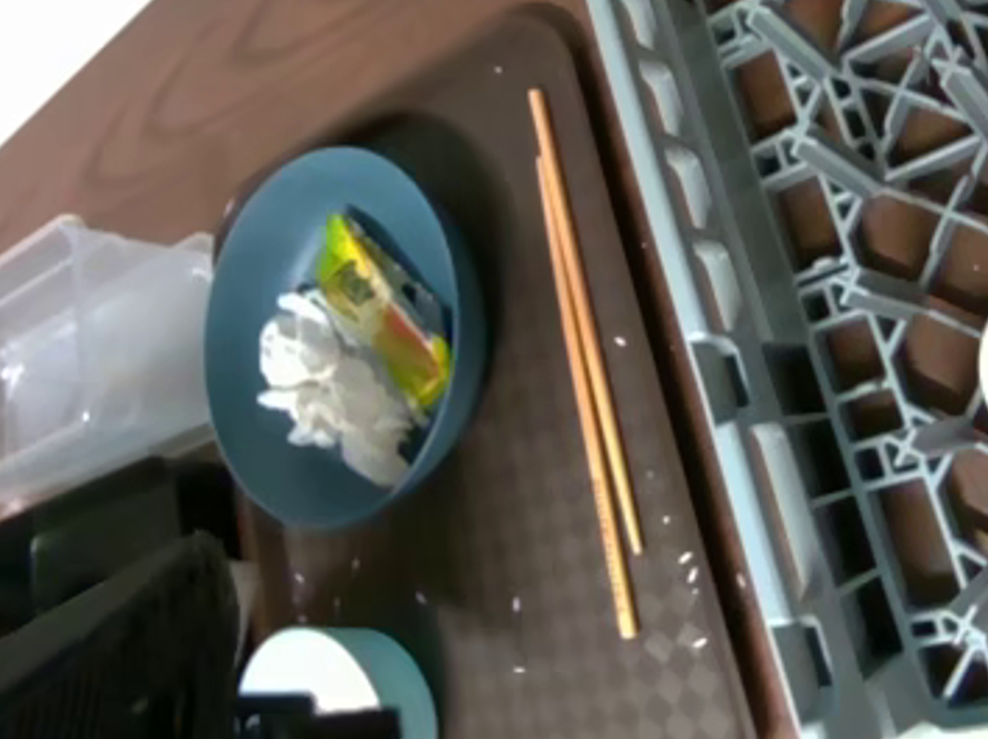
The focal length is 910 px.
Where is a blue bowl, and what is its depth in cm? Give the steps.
Location: (294, 478)
Edge pixels: (346, 149), (346, 525)
Apparent size = 525 - 149 = 376 px
Physical size ~ 20.1 cm
Distance = focal length * physical size / apparent size = 910 * 20.1 / 376 = 48.6 cm
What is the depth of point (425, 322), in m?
0.48
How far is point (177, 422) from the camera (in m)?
0.56
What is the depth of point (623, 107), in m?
0.34
